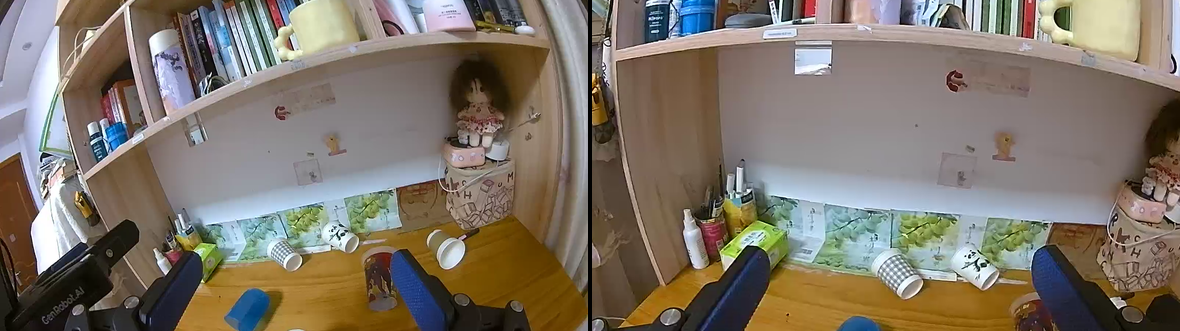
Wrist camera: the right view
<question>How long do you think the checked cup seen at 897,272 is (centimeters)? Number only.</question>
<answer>10.3</answer>
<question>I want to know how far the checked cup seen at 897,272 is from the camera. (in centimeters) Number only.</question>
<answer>54.2</answer>
